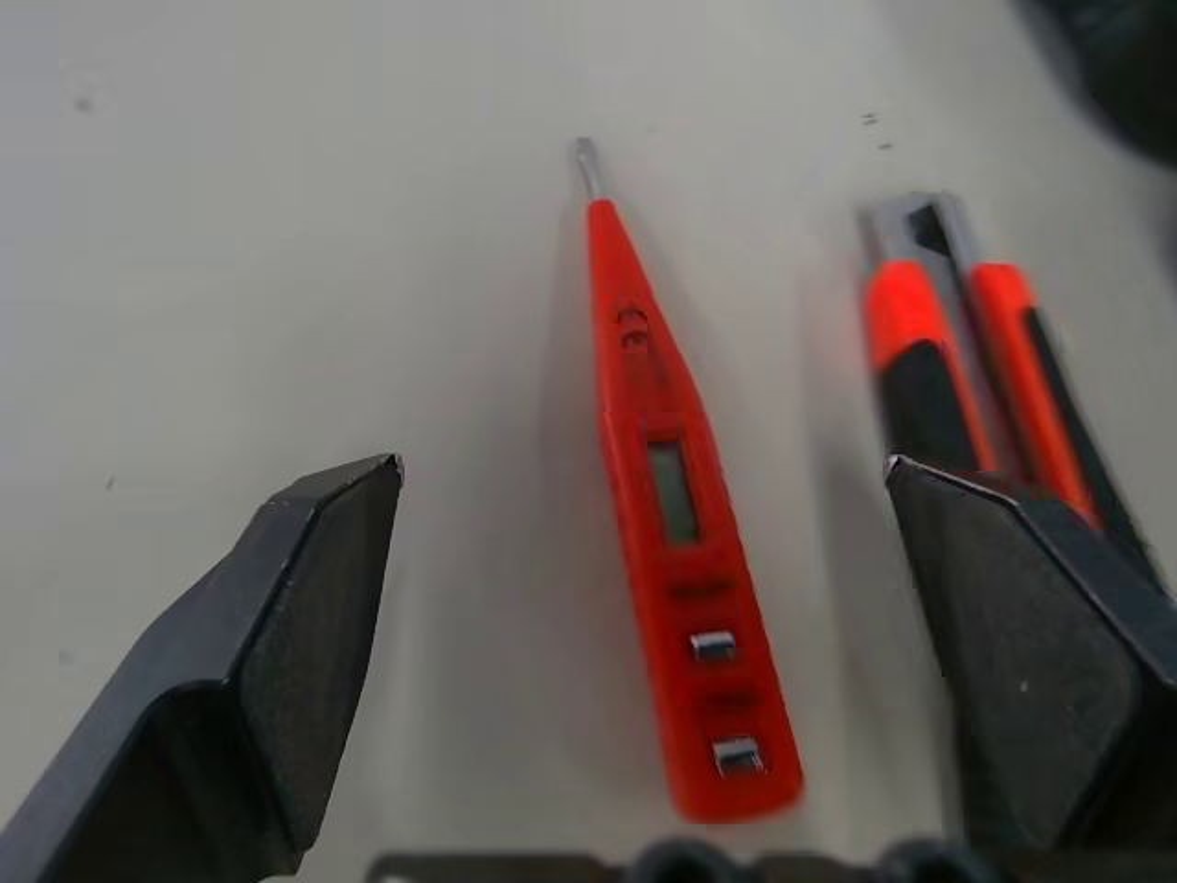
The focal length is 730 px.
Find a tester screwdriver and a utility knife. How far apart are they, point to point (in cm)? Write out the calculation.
Tester screwdriver: at (677, 525), depth: about 10.3 cm
Utility knife: at (955, 368), depth: about 11.6 cm
Difference across the image: about 5.2 cm
Depth difference = 11.6 - 10.3 = 1.3 cm
Total distance = sqrt(difference across the image^2 + depth difference^2) = sqrt(5.2^2 + 1.3^2) = 5.4 cm
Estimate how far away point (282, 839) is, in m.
0.068
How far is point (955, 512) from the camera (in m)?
0.086
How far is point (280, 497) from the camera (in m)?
0.077
